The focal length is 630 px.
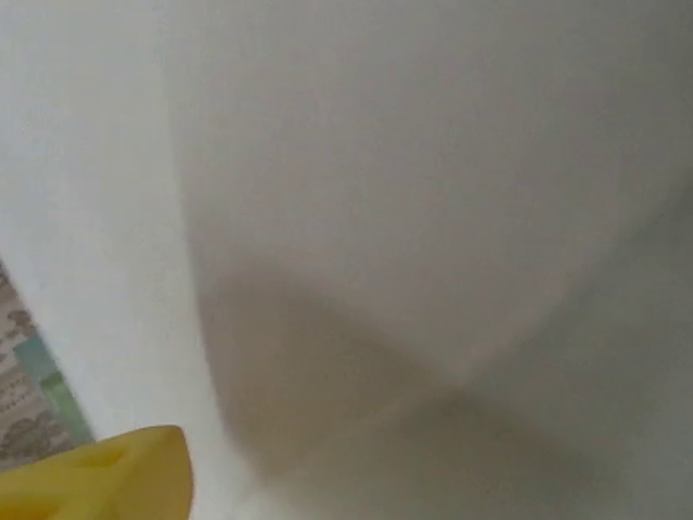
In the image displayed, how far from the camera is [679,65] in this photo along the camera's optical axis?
0.060 meters

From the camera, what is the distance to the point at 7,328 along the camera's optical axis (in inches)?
23.77

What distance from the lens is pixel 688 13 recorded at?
5.7 cm

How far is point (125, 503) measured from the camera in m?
0.074

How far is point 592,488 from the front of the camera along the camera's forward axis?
8.6cm

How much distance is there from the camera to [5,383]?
2.098ft

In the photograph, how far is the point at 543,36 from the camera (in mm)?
71

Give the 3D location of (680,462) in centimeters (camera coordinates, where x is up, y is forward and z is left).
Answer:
(-2.5, 7.6, -4.1)

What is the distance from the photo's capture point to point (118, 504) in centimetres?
7.4

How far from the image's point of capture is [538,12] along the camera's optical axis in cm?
7.0

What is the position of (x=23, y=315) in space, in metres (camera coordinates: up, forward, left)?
(-0.051, 0.607, 0.299)

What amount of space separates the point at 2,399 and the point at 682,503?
69.8 centimetres

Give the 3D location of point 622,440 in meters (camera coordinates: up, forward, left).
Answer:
(-0.024, 0.082, -0.037)
